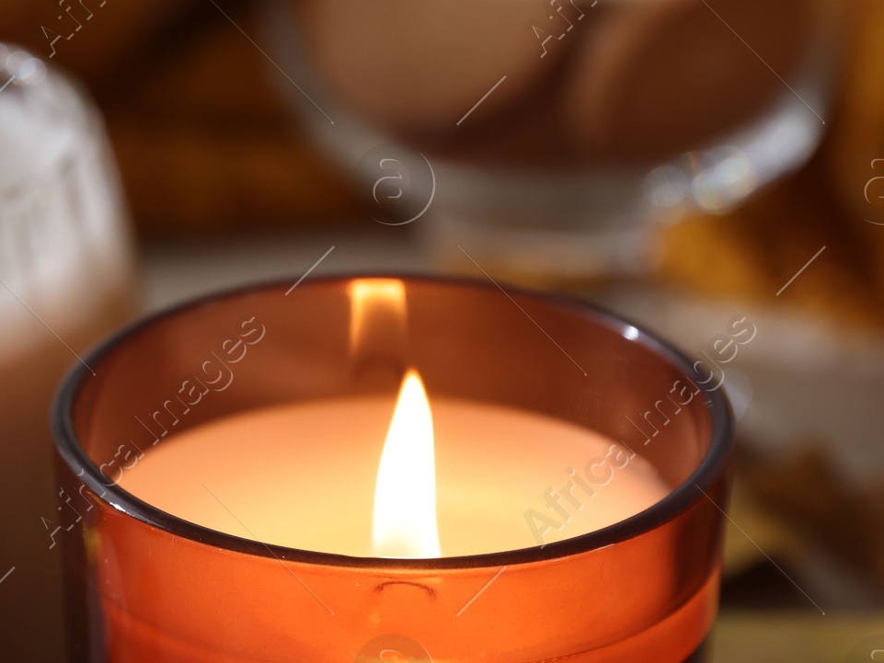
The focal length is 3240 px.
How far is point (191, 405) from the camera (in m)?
0.376
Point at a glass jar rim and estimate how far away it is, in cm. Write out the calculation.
Location: (384, 561)
Endpoints: (52, 435), (735, 441)
Apparent size = √((735 − 52)² + (441 − 435)²) = 683 px
Real size ≈ 7.1 cm
Distance = focal length × real size / apparent size = 3240 × 7.1 / 683 = 33.7 cm
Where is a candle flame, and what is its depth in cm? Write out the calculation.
Location: (408, 479)
Endpoints: (404, 558), (412, 369)
Apparent size = √((412 − 404)² + (558 − 369)²) = 189 px
Real size ≈ 2.1 cm
Distance = focal length × real size / apparent size = 3240 × 2.1 / 189 = 36.0 cm
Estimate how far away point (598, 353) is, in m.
0.366
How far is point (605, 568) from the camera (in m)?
0.328
